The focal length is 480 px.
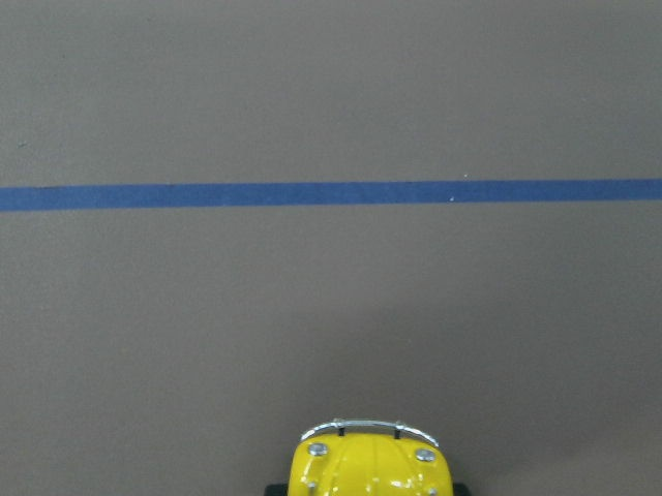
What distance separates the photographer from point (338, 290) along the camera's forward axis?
0.599ft

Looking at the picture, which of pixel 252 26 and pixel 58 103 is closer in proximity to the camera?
pixel 58 103

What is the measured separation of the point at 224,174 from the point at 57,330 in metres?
0.083

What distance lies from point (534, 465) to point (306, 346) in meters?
0.090

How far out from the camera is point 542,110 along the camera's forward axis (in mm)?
220

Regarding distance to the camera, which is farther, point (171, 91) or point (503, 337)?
point (171, 91)

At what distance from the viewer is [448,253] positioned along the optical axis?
0.192 meters

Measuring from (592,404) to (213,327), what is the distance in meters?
0.142

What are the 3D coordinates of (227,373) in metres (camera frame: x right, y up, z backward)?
(-0.037, -0.044, -0.169)

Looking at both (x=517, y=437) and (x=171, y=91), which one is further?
(x=171, y=91)

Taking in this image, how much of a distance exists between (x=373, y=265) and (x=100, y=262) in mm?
102

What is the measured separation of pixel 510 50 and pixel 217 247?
167 millimetres

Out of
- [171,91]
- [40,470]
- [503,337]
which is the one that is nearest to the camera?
[40,470]

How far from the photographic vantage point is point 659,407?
17.9 cm

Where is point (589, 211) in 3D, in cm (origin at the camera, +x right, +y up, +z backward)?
(11.0, 1.7, -20.4)

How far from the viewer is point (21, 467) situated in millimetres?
153

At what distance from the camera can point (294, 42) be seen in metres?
0.219

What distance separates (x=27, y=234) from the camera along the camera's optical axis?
179 mm

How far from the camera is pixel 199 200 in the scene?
0.189 metres

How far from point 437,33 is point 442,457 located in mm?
187

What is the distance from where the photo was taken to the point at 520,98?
22.0 cm

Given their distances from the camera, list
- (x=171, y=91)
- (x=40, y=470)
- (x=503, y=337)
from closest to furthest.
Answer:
(x=40, y=470) → (x=503, y=337) → (x=171, y=91)

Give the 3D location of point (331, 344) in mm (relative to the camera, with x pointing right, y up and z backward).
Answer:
(0, -35, -176)
